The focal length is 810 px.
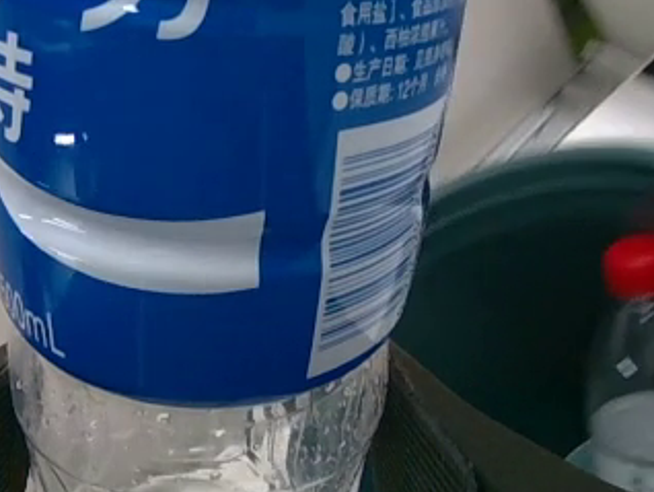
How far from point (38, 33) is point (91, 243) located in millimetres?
23

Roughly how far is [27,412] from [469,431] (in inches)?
2.28

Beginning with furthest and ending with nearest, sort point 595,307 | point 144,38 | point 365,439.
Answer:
point 595,307 > point 365,439 > point 144,38

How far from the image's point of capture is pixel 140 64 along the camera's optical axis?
0.256 ft

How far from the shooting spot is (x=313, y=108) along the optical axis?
8.4 cm

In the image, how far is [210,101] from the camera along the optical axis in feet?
0.263

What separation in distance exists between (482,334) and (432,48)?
387mm

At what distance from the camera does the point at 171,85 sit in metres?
0.079

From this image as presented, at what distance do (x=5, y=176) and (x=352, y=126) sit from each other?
0.039 m

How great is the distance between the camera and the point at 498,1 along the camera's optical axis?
0.751 metres

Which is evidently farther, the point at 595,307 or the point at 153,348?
the point at 595,307

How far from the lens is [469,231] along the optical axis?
43.0 cm

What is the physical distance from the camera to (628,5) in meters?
0.743

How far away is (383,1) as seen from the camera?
3.26 inches

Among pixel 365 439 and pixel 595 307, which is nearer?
pixel 365 439

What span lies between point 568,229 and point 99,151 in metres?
0.366

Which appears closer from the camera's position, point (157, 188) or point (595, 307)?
point (157, 188)

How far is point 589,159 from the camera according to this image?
0.390 meters

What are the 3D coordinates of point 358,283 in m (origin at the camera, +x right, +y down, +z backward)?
(0.004, 0.004, -0.097)

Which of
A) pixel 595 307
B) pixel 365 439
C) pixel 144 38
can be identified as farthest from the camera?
pixel 595 307

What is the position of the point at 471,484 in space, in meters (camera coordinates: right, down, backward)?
(0.014, 0.024, -0.081)

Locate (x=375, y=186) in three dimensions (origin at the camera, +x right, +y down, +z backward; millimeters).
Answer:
(5, -7, -92)

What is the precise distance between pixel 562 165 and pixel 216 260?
337 millimetres
